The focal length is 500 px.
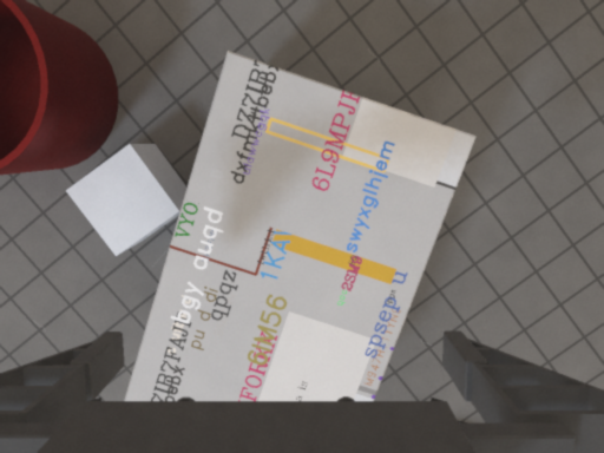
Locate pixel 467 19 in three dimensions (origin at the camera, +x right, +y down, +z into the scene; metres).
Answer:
(0.094, -0.118, 0.283)

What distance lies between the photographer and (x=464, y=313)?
0.312 meters

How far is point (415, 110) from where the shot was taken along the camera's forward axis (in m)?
0.292

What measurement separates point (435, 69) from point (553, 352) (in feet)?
0.626

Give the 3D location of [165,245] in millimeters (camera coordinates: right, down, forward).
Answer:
(-84, 12, 307)

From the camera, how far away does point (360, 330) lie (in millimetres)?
219

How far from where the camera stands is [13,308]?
316mm

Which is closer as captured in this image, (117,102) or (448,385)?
(117,102)

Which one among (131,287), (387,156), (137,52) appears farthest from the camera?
(131,287)

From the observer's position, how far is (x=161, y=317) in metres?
0.219

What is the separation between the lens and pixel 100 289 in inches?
12.31

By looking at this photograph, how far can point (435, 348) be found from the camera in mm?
316

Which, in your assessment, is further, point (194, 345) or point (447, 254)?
point (447, 254)

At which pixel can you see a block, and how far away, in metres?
[130, 196], 0.260 metres

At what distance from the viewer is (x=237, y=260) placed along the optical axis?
0.215m

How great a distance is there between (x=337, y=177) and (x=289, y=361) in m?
0.084

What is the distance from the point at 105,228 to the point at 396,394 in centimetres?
20.5

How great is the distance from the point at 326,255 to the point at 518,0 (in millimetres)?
191

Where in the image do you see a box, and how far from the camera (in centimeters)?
(295, 243), 21.3 centimeters
